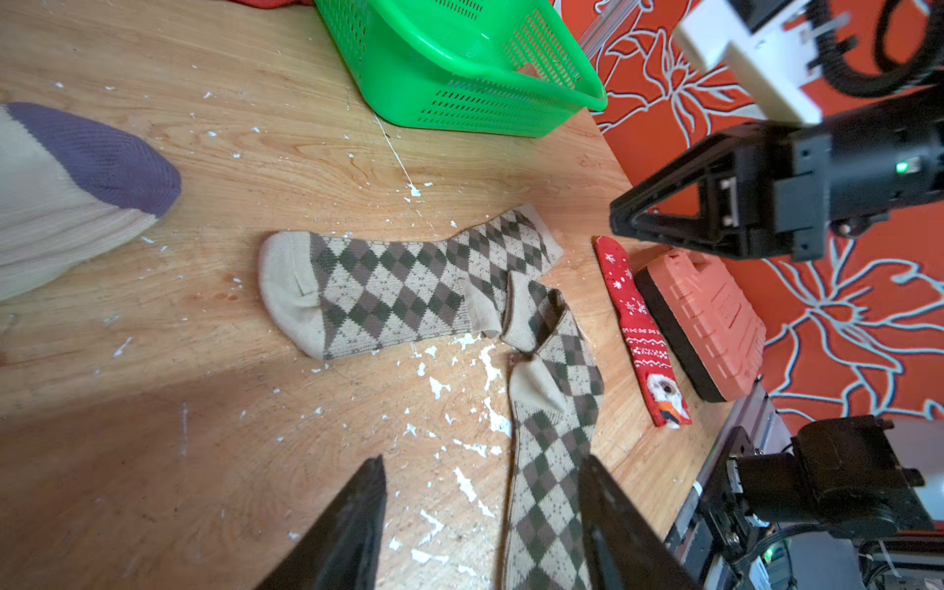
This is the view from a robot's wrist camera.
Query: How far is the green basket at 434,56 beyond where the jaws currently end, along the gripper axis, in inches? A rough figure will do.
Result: around 8 in
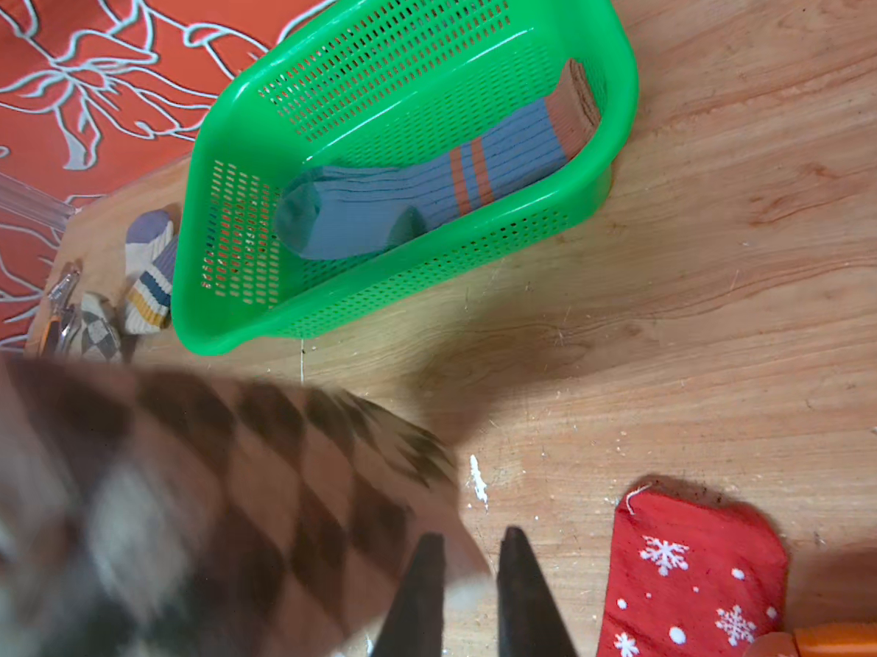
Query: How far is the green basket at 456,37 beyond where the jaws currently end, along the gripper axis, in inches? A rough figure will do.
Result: around 17 in
